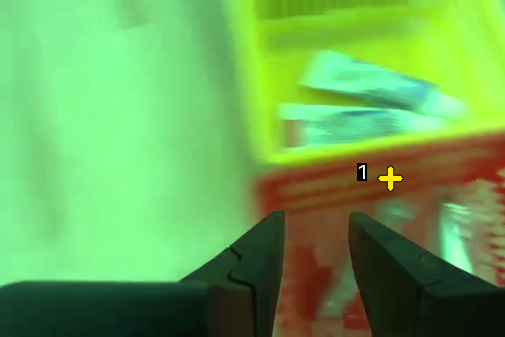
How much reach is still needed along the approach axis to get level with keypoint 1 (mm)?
62
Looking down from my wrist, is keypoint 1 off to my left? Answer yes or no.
no
